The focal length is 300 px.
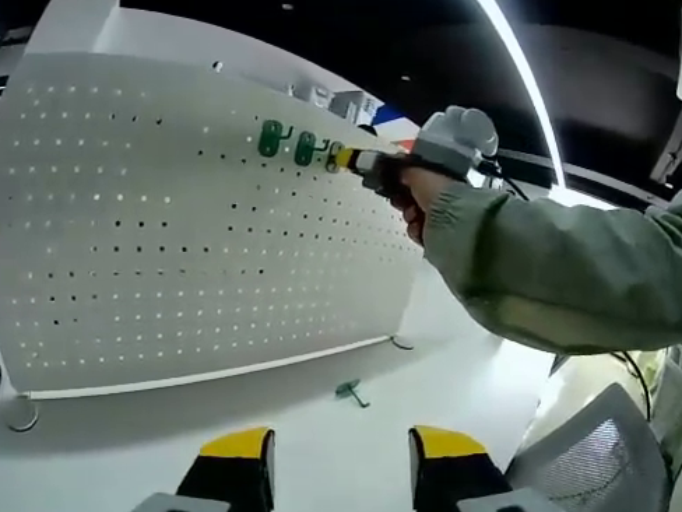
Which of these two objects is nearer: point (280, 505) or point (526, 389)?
point (280, 505)

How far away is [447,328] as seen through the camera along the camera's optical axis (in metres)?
0.783

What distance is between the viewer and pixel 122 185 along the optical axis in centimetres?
22.2

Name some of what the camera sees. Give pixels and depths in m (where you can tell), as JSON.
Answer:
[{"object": "white table", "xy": [98, 469]}, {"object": "white pegboard", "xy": [167, 216], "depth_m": 0.264}]

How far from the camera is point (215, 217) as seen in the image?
0.302m

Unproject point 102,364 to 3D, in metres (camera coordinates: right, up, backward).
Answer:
(-0.274, -0.113, -0.239)

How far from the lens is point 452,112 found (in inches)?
9.93

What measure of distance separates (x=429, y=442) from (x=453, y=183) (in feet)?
0.725

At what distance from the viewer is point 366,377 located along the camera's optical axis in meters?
0.457

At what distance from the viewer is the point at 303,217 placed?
387mm

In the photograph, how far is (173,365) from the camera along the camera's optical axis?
308mm

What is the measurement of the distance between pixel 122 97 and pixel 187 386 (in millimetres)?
346

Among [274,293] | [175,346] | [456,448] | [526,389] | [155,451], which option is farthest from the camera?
[526,389]

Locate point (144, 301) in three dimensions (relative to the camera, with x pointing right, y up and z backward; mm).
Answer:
(-213, -43, -267)

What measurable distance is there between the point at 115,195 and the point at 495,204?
0.334 metres

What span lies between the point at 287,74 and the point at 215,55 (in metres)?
0.819

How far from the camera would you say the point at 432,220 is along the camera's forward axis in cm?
24.1
